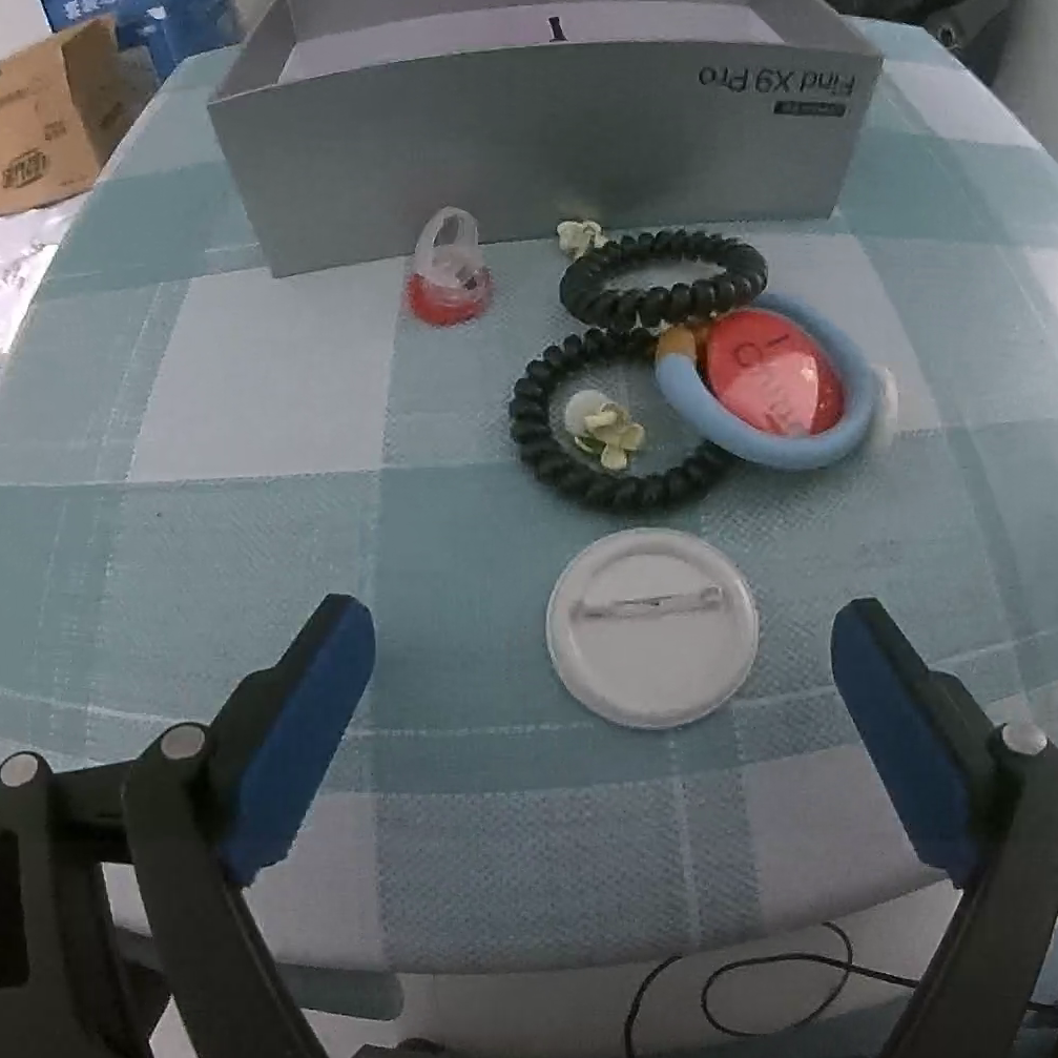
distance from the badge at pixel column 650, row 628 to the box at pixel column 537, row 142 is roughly 12.5 cm
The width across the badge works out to 4.3 cm.
